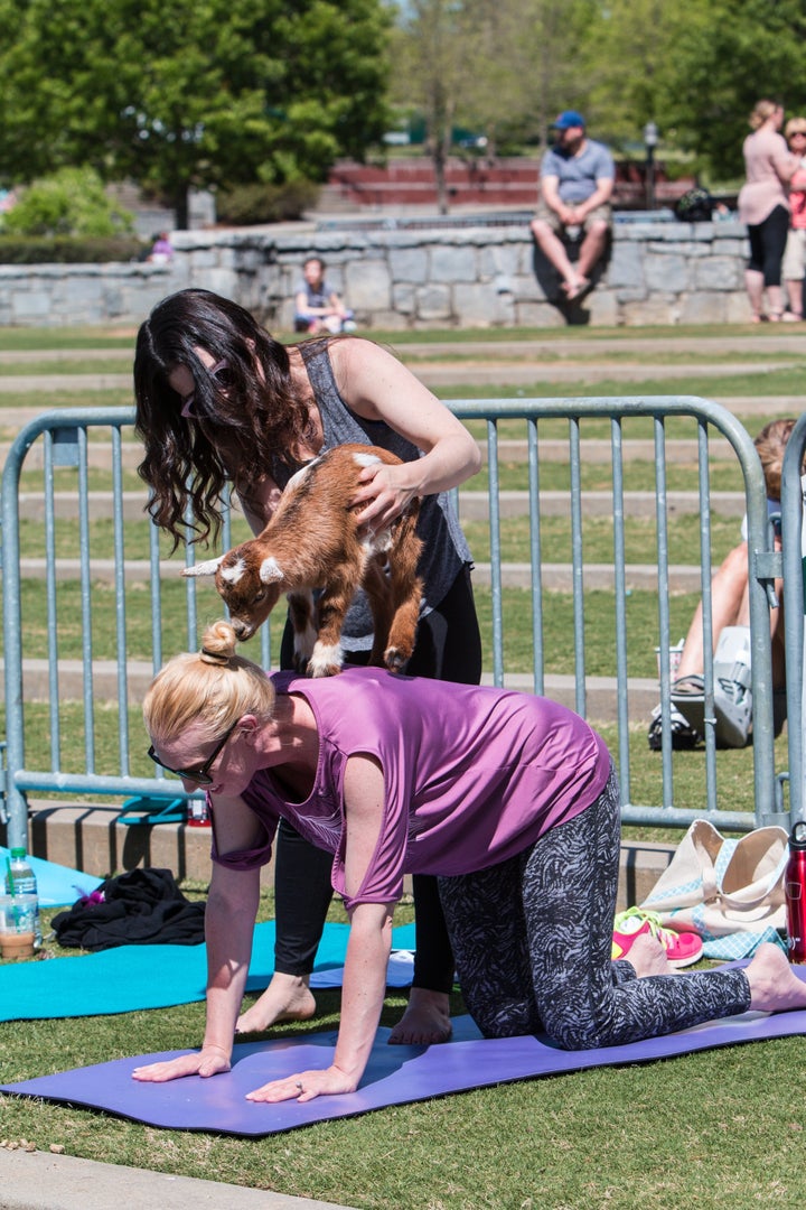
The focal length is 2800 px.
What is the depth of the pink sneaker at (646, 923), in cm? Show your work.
Edge pixels: (613, 931), (703, 946)
True size across the view ≈ 25.8 cm
Size in pixels = √((703 - 613)² + (946 - 931)²) = 91 px
Distance from the camera = focal length · true size / size in pixels = 2800 · 25.8 / 91 = 793.8 cm
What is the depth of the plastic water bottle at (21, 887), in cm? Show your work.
Edge pixels: (13, 847), (38, 948)
True size across the view ≈ 31.4 cm
Size in pixels = √((38 - 13)² + (948 - 847)²) = 104 px
Distance from the camera = focal length · true size / size in pixels = 2800 · 31.4 / 104 = 845.4 cm
